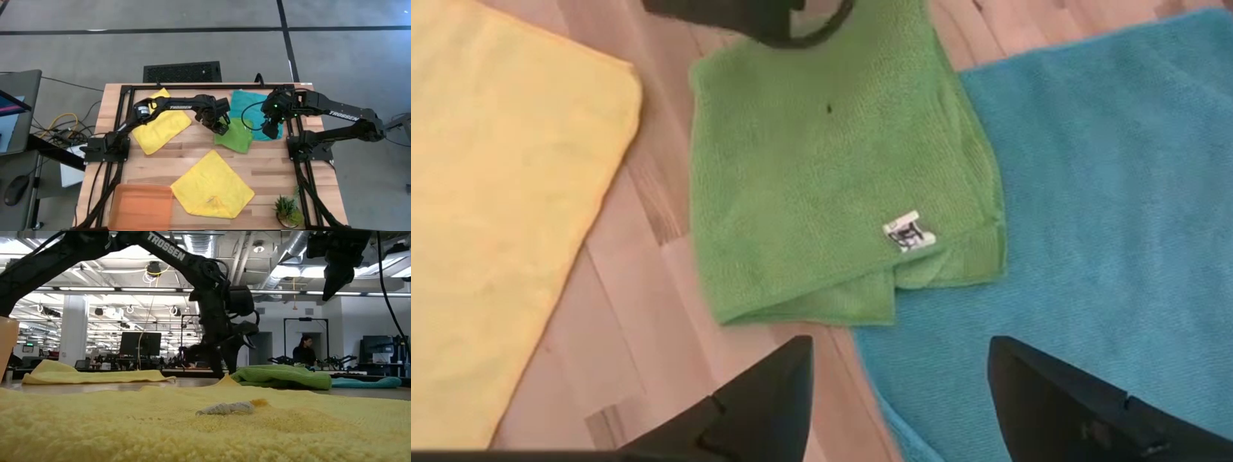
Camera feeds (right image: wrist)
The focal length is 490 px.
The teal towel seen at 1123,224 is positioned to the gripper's right.
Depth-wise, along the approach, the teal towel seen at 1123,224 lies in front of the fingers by 190 mm.
